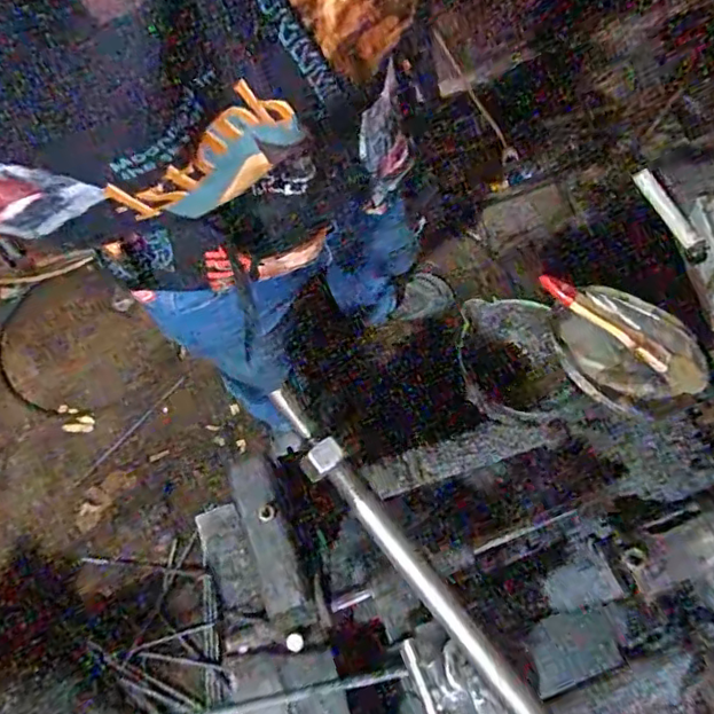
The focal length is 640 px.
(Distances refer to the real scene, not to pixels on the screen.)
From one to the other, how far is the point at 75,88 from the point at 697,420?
0.562m

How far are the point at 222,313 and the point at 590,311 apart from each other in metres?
0.348

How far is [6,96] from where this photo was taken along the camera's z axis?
245 millimetres

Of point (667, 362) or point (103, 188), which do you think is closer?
point (103, 188)

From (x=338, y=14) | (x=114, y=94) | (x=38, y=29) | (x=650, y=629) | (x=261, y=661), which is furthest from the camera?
(x=650, y=629)

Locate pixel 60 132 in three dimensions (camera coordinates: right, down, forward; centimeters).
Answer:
(-12.5, -9.6, 27.1)

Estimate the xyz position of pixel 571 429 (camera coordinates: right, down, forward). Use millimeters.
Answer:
(216, 71, 635)

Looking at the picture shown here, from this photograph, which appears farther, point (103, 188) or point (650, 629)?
point (650, 629)

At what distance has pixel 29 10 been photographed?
0.216 m

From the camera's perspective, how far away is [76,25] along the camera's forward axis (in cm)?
22.9

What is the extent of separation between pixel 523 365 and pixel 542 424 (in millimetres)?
64

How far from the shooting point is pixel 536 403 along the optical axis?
0.649 meters

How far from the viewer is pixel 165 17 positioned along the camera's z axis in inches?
9.48

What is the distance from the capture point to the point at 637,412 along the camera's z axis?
0.586m

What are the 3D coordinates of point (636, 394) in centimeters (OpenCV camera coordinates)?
(26.2, 3.4, 58.7)

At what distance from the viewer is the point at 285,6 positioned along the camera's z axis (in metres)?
0.263

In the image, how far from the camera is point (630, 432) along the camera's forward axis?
1.972 ft

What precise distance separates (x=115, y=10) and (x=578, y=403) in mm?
534

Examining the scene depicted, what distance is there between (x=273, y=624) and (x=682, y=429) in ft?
1.314

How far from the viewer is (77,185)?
0.307m

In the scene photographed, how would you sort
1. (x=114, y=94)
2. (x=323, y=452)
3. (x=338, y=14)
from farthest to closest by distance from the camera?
1. (x=323, y=452)
2. (x=338, y=14)
3. (x=114, y=94)

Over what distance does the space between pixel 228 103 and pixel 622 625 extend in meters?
0.578

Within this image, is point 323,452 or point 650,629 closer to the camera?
point 323,452
